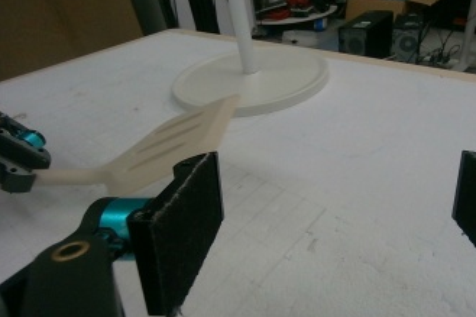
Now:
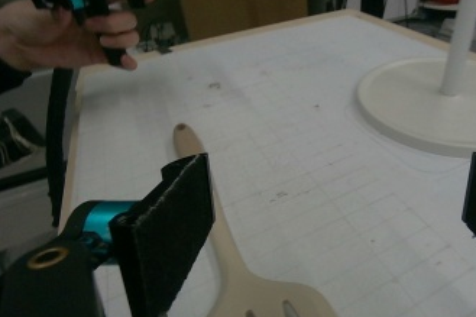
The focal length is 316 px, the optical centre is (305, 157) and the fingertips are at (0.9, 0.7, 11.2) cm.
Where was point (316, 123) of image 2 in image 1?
[135, 122]
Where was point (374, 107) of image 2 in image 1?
[188, 96]
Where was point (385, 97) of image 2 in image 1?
[197, 86]
